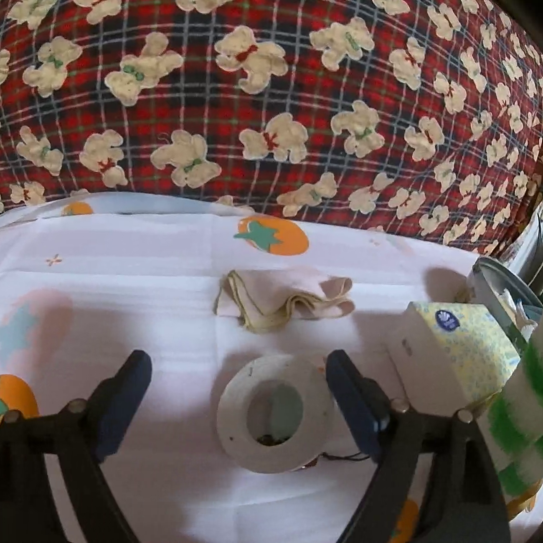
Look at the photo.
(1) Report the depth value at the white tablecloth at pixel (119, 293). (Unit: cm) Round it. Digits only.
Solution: 20
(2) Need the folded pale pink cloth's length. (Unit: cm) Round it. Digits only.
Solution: 11
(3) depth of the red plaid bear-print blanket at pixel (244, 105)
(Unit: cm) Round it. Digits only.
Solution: 21
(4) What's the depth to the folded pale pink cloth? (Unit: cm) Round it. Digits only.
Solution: 19
